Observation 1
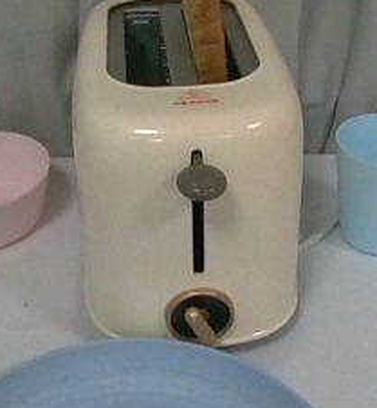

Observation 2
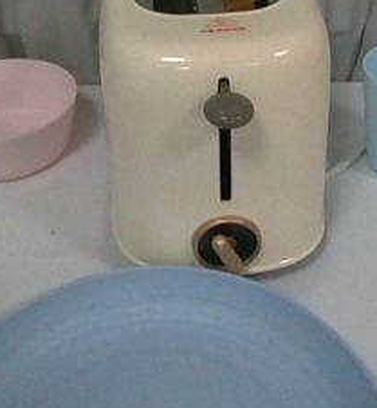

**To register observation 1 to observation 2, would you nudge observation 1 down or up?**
up

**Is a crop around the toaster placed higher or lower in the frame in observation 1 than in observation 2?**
lower

